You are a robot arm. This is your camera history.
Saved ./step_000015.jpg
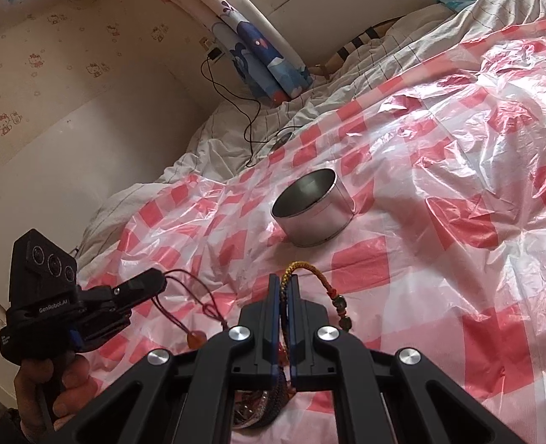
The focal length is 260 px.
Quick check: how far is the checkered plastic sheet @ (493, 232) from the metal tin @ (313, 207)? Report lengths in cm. 18.7
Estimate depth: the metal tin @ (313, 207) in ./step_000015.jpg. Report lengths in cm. 28.2
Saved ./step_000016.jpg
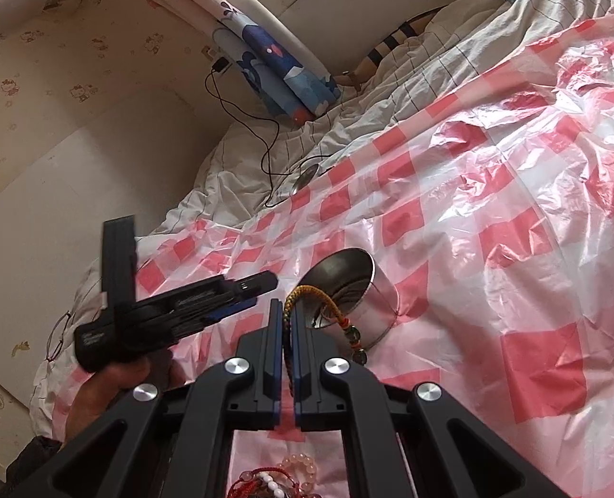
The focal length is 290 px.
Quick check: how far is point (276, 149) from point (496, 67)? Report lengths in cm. 67.8
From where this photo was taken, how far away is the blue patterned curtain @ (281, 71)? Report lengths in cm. 77.8
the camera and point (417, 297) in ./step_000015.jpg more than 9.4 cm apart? Yep
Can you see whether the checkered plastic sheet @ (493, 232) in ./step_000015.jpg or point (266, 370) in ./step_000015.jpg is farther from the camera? checkered plastic sheet @ (493, 232) in ./step_000015.jpg
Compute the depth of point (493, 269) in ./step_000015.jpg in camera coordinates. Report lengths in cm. 12.8
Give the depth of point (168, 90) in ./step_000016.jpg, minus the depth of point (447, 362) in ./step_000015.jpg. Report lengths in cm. 100.5
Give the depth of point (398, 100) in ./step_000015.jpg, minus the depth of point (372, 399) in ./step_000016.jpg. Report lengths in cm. 34.2
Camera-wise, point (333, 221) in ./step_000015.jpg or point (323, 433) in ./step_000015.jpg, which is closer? point (323, 433) in ./step_000015.jpg
